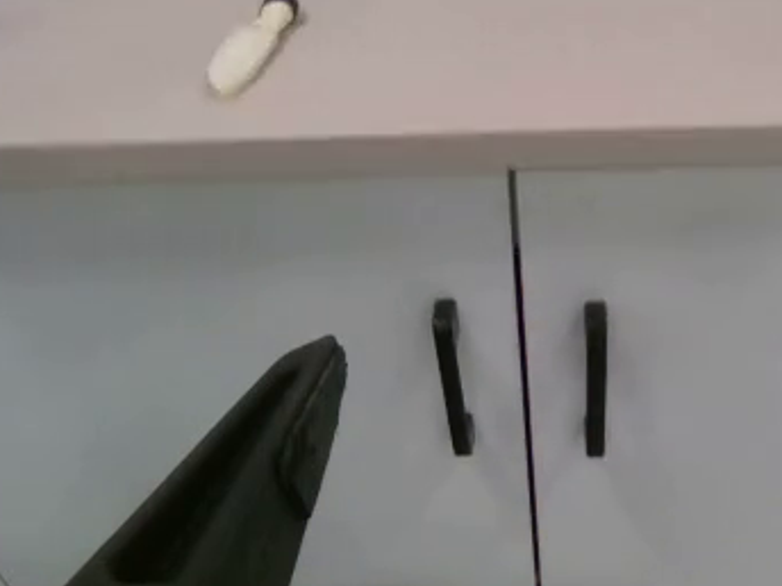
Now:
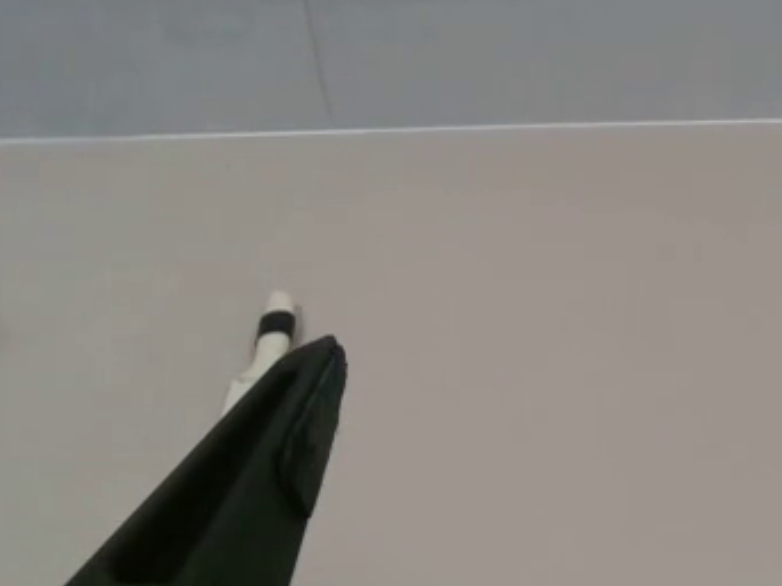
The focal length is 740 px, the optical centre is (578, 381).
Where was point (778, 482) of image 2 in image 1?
[777, 79]
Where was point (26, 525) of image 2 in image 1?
[25, 102]
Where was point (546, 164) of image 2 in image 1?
out of view
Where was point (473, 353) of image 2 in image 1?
[475, 24]
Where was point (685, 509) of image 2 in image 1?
[685, 89]
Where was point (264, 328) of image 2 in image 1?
[269, 0]
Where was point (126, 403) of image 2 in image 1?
[129, 49]
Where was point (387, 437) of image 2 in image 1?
[389, 59]
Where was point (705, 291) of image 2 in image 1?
[702, 0]
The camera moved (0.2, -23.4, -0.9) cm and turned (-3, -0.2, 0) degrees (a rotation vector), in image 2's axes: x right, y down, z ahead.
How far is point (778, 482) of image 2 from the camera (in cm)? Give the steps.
Same point in image 1: (777, 79)
Lens distortion: small
With the camera's turn undone = (777, 79) rotated by (3, 0.2, 0) degrees = (784, 32)
Shift in y = 32 - 482 = -450 px
Pixels from centre = 32 - 381 = -349 px
Depth = (focal length · move down - pixels from centre · move ahead) / shift = (740 · (-23.4) - (-349) · (-0.9)) / (-450) = (-17316 - 314.1) / (-450) = -17630.1 / (-450) = 39.2 cm
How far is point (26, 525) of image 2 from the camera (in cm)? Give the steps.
Same point in image 1: (25, 102)
Lens distortion: too large to triangulate
Estimated depth ≈ 37.1 cm
